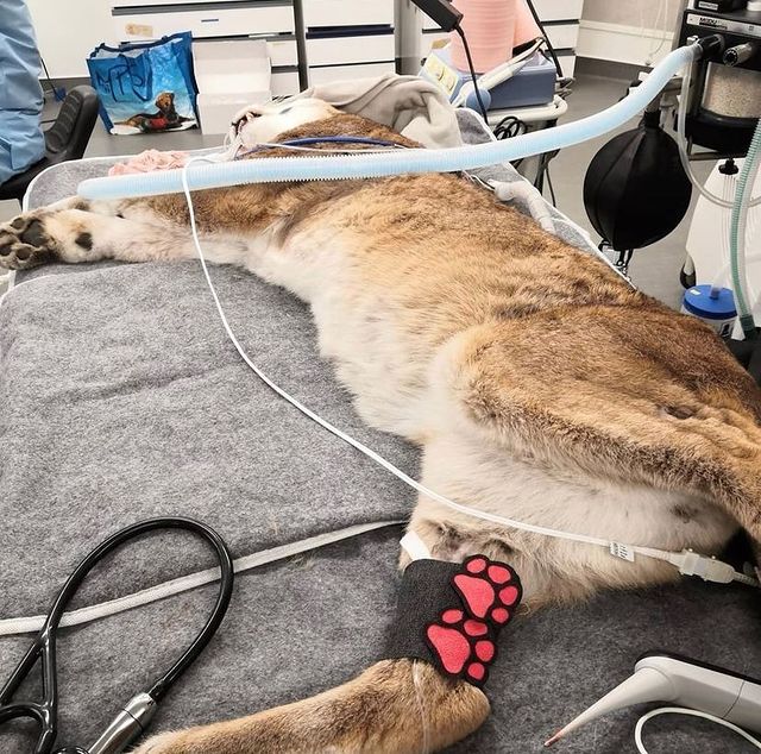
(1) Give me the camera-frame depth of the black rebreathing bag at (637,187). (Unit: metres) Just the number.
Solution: 1.800
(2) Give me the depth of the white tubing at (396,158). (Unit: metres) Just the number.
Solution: 1.707
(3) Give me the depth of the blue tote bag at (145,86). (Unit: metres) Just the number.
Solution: 3.787
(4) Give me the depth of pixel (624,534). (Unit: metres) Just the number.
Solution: 1.433
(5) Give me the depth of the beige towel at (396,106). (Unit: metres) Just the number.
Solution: 2.372
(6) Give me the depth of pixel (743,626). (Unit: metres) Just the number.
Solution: 1.434
